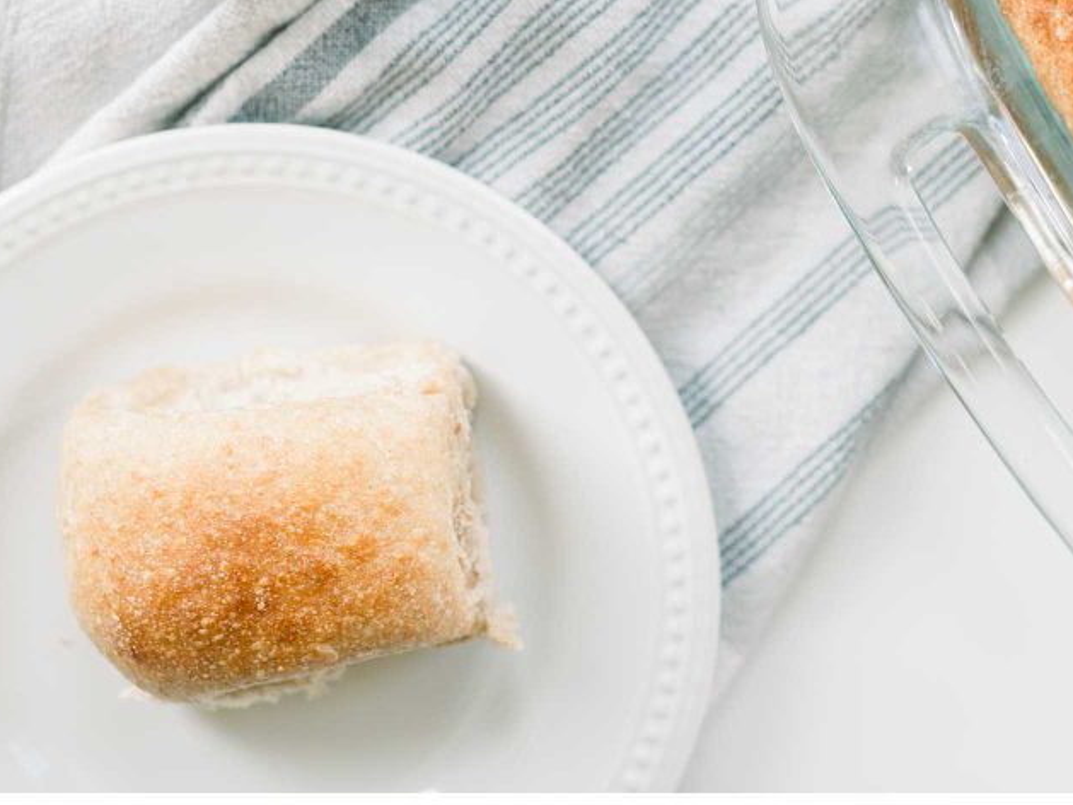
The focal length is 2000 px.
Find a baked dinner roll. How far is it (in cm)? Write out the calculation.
Location: (277, 519)
Edges: (67, 558), (473, 485)
Size in the image = sqrt((473 - 67)^2 + (558 - 485)^2) = 413 px
True size: about 8.6 cm
Depth = focal length * true size / size in the image = 2000 * 8.6 / 413 = 41.6 cm
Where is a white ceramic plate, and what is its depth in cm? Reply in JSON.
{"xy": [205, 287], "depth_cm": 45.0}
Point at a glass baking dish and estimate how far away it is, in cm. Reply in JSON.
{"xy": [976, 87], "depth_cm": 43.8}
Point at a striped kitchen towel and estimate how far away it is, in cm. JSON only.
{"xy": [469, 33], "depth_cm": 45.0}
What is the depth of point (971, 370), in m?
0.431
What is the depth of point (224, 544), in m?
0.414
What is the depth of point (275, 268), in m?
0.447
